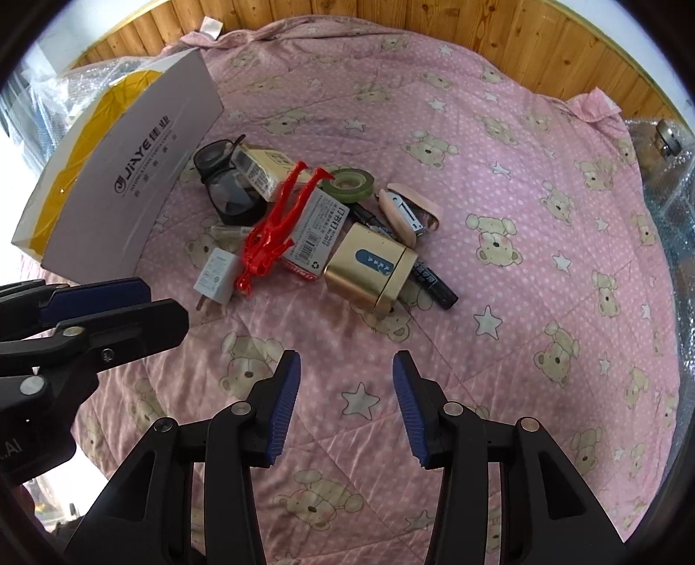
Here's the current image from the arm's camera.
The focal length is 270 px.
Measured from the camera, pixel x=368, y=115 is 28 cm away.
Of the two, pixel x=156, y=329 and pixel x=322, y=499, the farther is pixel x=322, y=499.
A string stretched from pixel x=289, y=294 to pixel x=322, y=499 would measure 18 cm.
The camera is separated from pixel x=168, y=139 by 23 cm.
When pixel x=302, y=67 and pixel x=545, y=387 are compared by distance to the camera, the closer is pixel x=545, y=387.
